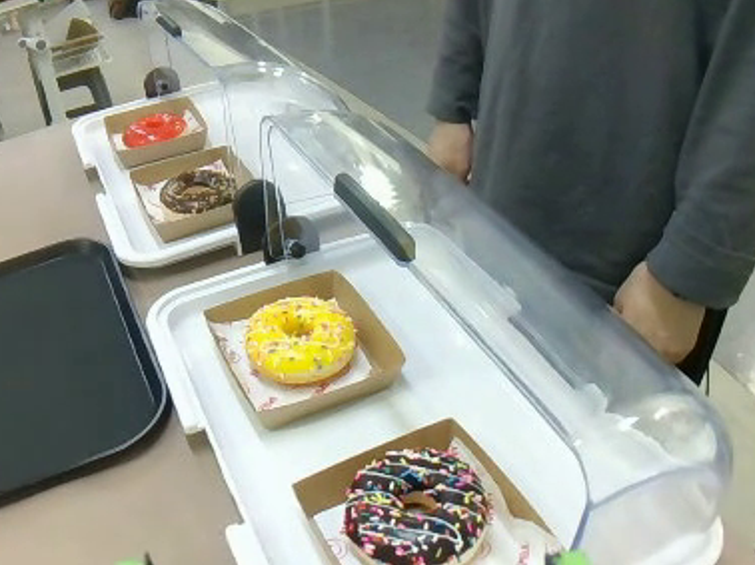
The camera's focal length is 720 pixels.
Prompt: Estimate the camera's range to the yellow donut located at (302, 338). (in centimeters) Reply in plain English.
Response: Measured from the camera, the yellow donut located at (302, 338) is 59.1 cm away.

Prompt: Does the yellow donut located at (302, 338) measure less than 20 cm from side to side? Yes or no?
Response: Yes

Prompt: When you look at this photo, can you tell me which of the two, the black tray located at (22, 368) or the sprinkled chocolate donut located at (416, 512), is positioned farther away from the camera that took it? Reply in plain English.
Response: Measured from the camera, the farther of the black tray located at (22, 368) and the sprinkled chocolate donut located at (416, 512) is the black tray.

